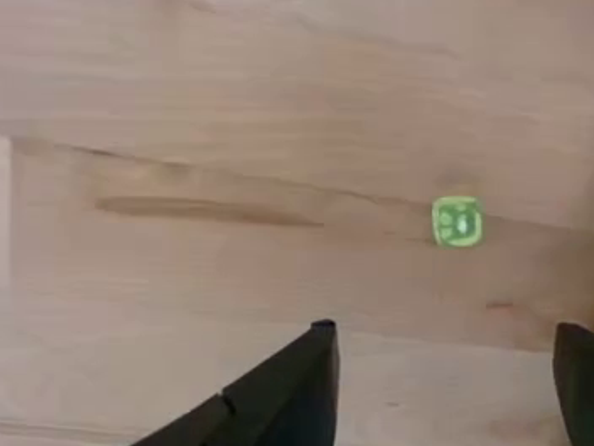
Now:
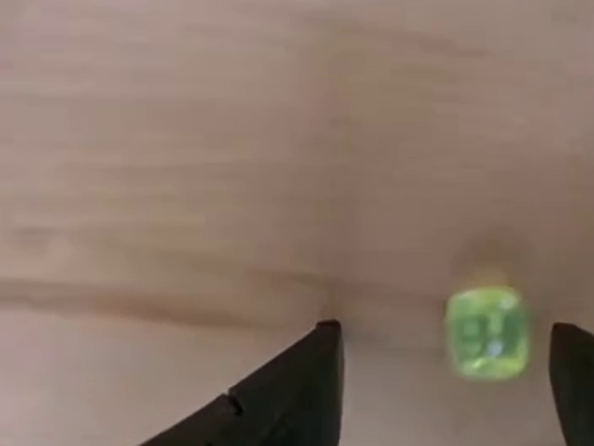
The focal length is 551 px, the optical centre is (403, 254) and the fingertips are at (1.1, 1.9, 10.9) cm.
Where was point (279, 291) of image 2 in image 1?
[330, 201]
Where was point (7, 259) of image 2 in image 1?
[162, 184]
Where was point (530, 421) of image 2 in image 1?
[487, 283]
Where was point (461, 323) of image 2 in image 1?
[441, 217]
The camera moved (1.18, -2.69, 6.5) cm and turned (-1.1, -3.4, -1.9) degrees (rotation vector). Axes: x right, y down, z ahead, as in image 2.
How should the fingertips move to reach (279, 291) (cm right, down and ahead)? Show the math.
Match in image 1: (330, 201)
Lens distortion: small
Without the rotation = (330, 201) rotated by (1.1, 3.4, 1.9) degrees = (365, 189)
Shift in y = 189 - 291 = -102 px
Pixels from centre = 189 - 254 = -65 px
Depth = (focal length · move down - pixels from centre · move ahead) / shift = (551 · (-2.69) - (-65) · 6.5) / (-102) = (-1482.19 - (-422.5)) / (-102) = -1059.69 / (-102) = 10.4 cm
Right of the camera = (x - centre x) · depth / focal length = (279 - 403) · 10.4 / 551 = -2.3 cm
Down from the camera = (y - centre y) · depth / focal length = (291 - 254) · 10.4 / 551 = 0.7 cm
From the fingertips = (right, down, depth) - fingertips = (-2.3, 0.7, 10.4) - (1.1, 1.9, 10.9) = (-3.4, -1.2, -0.5) cm
Would the fingertips close on that exact spot? maybe
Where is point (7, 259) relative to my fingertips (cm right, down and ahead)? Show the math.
Match in image 1: (162, 184)
Lens distortion: small
Without the rotation = (162, 184) rotated by (1.1, 3.4, 1.9) degrees = (202, 168)
Shift in x = 202 - 7 = 195 px
Pixels from centre = 202 - 403 = -201 px
Depth = (focal length · move right - pixels from centre · move ahead) / shift = (551 · 1.18 - (-201) · 6.5) / 195 = (650.18 - (-1306.5)) / 195 = 1956.68 / 195 = 10.0 cm
Right of the camera = (x - centre x) · depth / focal length = (7 - 403) · 10.0 / 551 = -7.2 cm
Down from the camera = (y - centre y) · depth / focal length = (259 - 254) · 10.0 / 551 = 0.1 cm
From the fingertips = (right, down, depth) - fingertips = (-7.2, 0.1, 10.0) - (1.1, 1.9, 10.9) = (-8.3, -1.8, -0.9) cm
Would the fingertips close on that exact spot? no
